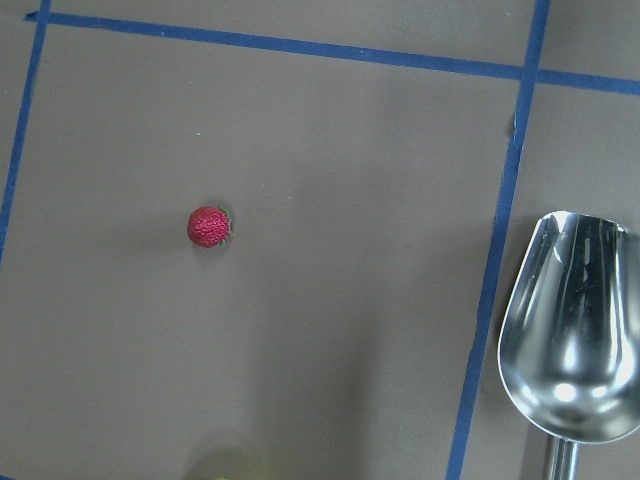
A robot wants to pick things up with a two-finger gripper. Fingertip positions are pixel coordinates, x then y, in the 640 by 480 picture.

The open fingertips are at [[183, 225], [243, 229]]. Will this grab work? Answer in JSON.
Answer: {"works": true}

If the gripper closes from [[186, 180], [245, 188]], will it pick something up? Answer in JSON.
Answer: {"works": false, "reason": "misses"}

